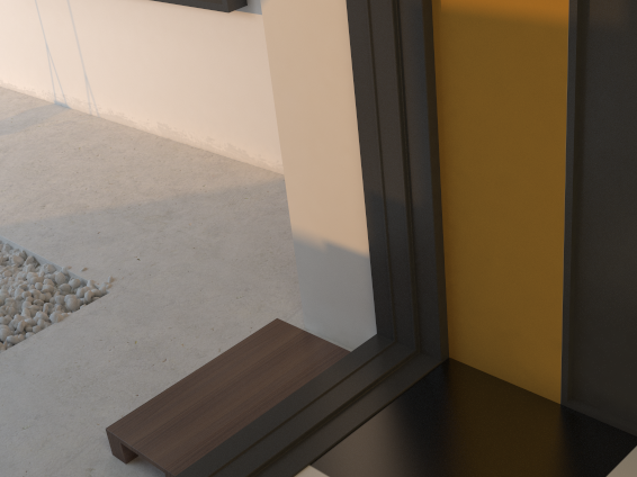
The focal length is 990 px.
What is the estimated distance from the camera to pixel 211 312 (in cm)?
350

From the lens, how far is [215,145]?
186 inches

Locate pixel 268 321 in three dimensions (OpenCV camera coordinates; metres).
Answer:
(-0.17, 0.29, 3.41)

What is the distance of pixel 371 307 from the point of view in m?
3.06

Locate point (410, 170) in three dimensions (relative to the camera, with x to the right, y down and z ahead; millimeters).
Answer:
(238, -177, 2643)

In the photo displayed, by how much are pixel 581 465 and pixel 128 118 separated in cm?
337

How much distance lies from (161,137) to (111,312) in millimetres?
1630

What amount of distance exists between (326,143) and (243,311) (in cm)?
85

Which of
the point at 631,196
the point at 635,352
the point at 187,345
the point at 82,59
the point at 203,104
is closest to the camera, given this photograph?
the point at 631,196

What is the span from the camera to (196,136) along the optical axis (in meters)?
4.80

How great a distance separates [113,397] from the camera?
10.2 feet

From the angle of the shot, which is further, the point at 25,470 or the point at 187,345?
the point at 187,345

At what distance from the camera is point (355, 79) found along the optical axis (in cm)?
265

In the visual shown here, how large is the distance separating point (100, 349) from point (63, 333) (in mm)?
200

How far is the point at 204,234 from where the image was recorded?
403cm

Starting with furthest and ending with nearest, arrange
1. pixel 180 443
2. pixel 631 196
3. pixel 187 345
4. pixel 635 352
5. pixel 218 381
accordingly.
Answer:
pixel 187 345 > pixel 218 381 > pixel 180 443 > pixel 635 352 > pixel 631 196

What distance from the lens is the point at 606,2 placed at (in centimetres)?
213

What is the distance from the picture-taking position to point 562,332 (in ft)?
8.41

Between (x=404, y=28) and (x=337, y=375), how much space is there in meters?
1.01

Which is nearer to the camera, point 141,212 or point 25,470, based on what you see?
point 25,470

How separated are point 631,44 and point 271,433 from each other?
1.31m

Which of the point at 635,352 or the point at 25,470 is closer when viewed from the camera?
the point at 635,352

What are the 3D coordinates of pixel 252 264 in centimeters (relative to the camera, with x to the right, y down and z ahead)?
(-25, 10, 377)
